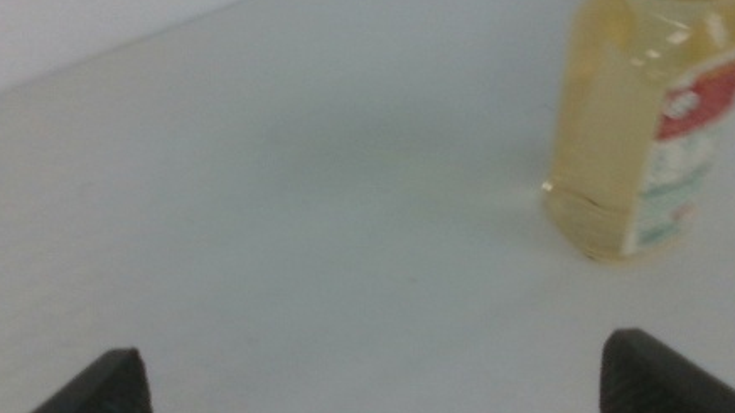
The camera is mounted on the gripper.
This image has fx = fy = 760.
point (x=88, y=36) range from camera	51.3 centimetres
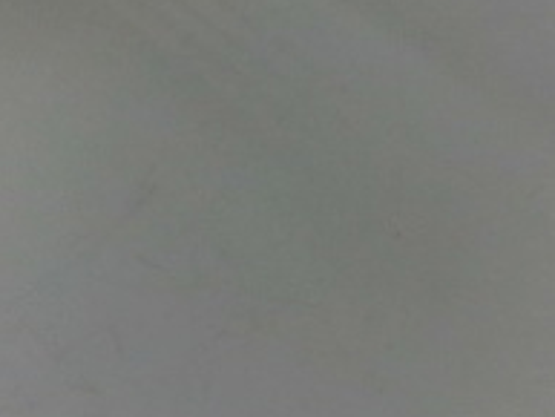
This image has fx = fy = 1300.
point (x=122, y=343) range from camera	46.9 centimetres
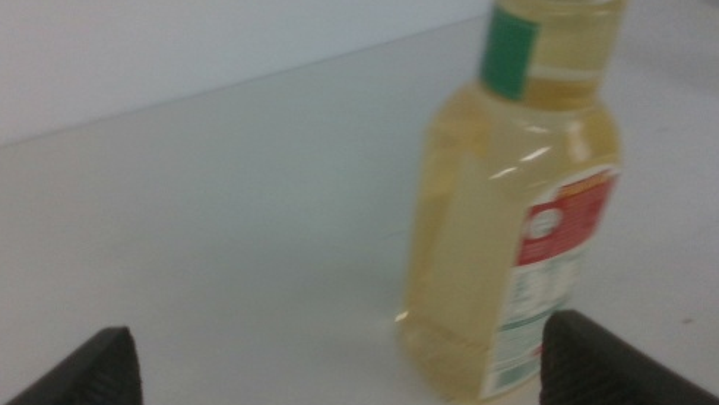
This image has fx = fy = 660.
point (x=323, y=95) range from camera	54.5 centimetres
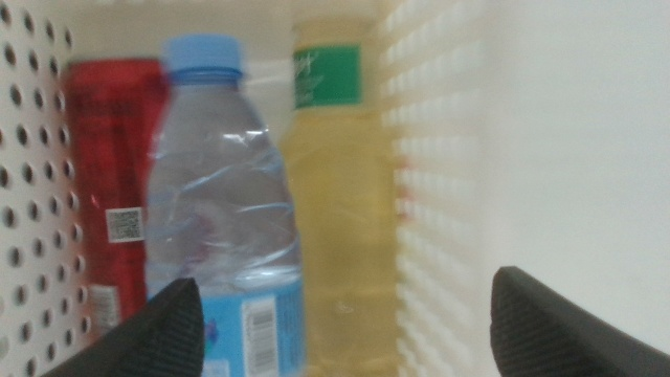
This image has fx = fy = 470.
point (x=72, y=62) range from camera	23.1 centimetres
